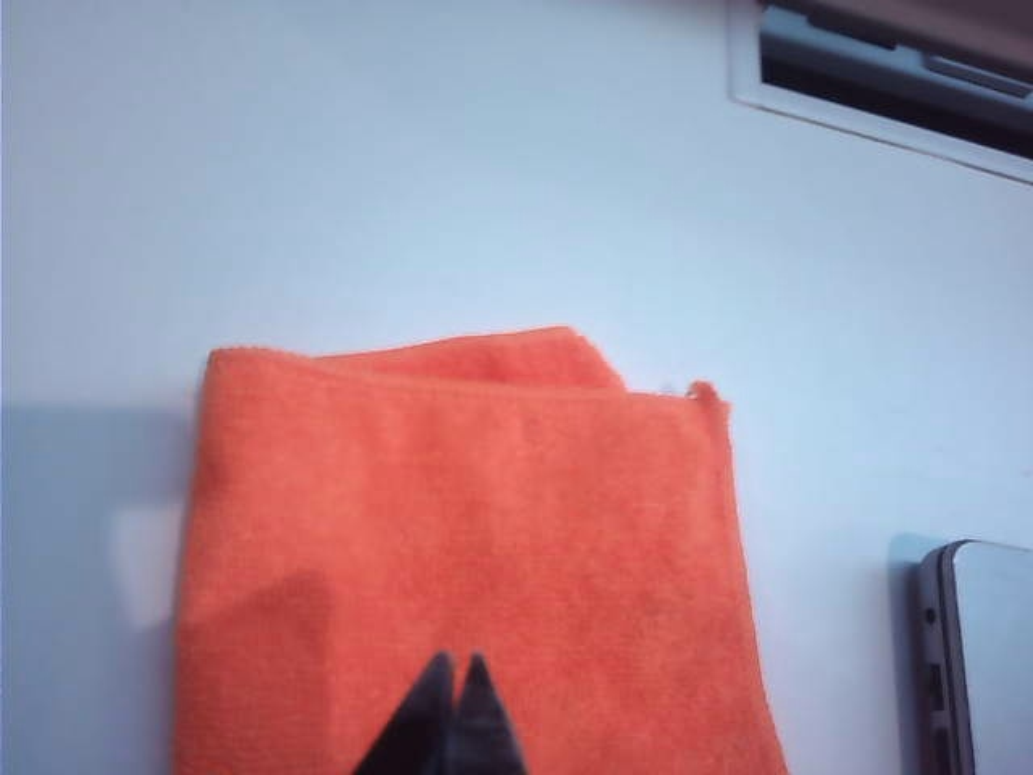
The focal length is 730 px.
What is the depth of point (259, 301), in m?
0.23
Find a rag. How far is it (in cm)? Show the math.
Pixel: (459, 557)
Edge pixels: (183, 551), (743, 551)
Size in pixels = 743 - 183 = 560 px
True size ≈ 15.4 cm
Distance = focal length × true size / size in pixels = 730 × 15.4 / 560 = 20.1 cm
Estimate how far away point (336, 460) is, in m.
0.20
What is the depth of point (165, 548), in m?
0.19
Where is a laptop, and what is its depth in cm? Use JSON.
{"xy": [975, 656], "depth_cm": 21.4}
